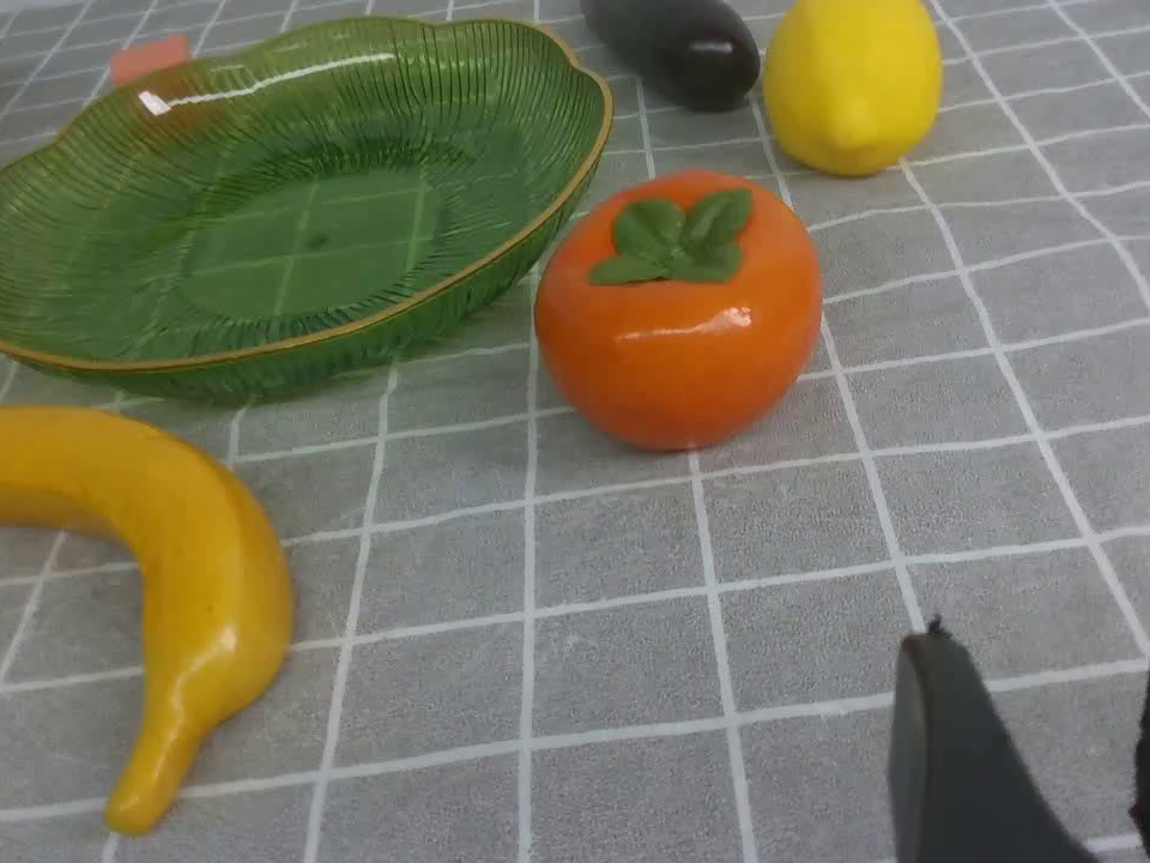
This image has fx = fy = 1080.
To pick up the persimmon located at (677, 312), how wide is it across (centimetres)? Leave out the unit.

8.2

